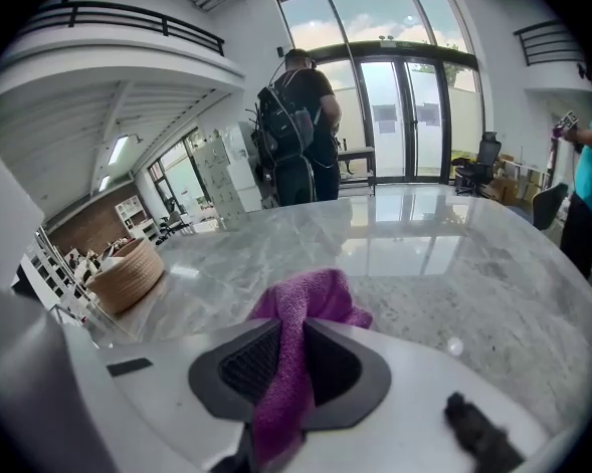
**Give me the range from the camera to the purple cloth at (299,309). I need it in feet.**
0.3

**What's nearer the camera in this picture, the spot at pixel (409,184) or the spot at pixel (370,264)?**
spot at pixel (370,264)

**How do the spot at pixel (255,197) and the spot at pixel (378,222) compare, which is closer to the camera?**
spot at pixel (378,222)

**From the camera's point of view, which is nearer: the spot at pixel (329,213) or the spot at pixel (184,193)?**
spot at pixel (329,213)

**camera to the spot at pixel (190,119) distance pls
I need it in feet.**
8.6

